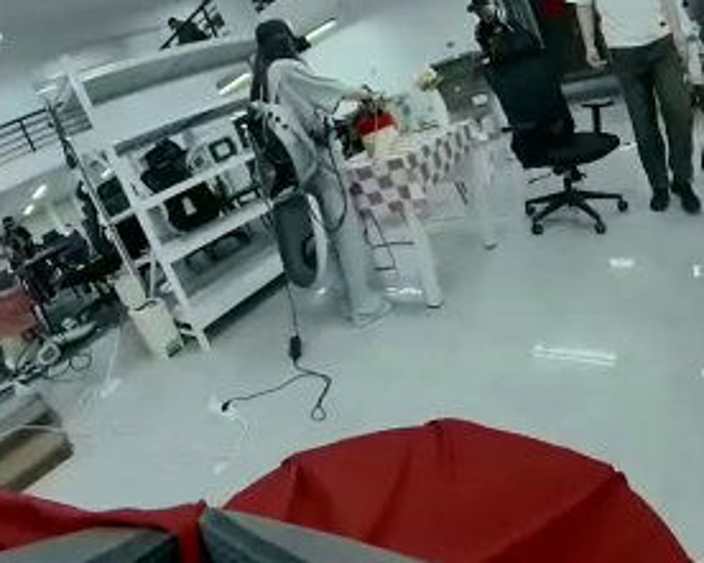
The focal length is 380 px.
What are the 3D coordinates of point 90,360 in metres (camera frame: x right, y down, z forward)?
(-1.707, 0.512, 2.110)

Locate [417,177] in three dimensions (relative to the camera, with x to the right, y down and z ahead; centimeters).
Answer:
(29.0, -45.0, 175.3)

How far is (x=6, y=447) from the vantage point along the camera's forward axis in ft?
4.70

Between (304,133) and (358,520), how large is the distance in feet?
5.22

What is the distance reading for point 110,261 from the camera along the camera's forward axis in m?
2.79

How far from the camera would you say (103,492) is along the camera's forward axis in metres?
1.23

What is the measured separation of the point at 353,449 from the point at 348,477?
0.04m

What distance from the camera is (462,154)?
2.10 m

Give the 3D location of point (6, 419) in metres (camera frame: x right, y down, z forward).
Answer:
(-2.013, 0.816, 1.572)

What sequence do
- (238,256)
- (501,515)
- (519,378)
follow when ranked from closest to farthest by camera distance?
(501,515) < (519,378) < (238,256)

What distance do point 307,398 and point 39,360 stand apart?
1.90 metres

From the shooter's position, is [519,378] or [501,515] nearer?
[501,515]

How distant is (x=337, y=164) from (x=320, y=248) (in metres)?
0.40

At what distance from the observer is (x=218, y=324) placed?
2550mm

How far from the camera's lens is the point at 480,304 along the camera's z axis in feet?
6.33

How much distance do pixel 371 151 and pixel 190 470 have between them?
5.572 feet

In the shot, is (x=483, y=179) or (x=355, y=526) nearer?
(x=355, y=526)

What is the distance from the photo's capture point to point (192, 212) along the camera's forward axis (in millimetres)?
3049

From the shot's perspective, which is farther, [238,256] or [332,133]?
[238,256]

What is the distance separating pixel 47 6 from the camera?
1860 millimetres

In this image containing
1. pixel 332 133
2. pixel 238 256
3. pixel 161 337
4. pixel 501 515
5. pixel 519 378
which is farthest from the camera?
pixel 238 256

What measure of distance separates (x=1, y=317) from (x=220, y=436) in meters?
2.30

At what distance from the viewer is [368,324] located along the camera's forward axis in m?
2.02
